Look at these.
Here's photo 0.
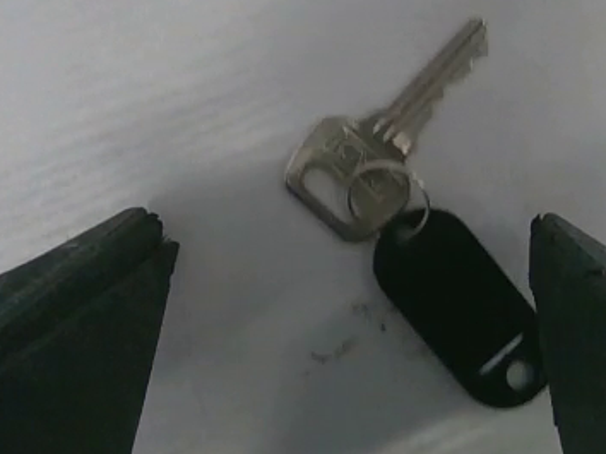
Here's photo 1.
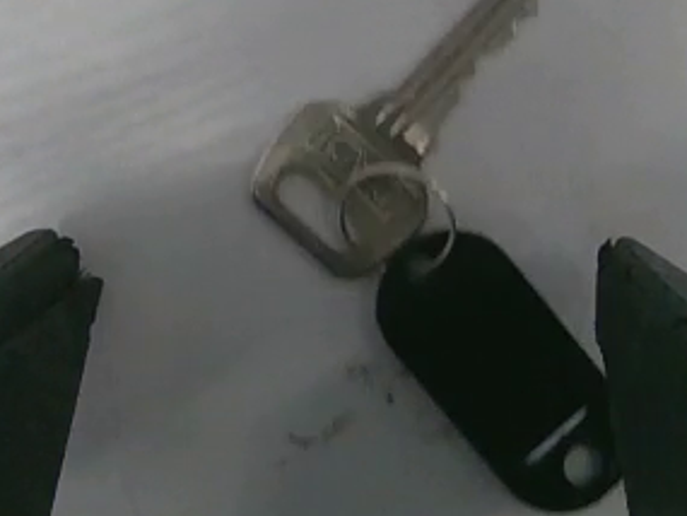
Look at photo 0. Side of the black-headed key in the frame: right.
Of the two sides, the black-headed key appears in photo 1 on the right.
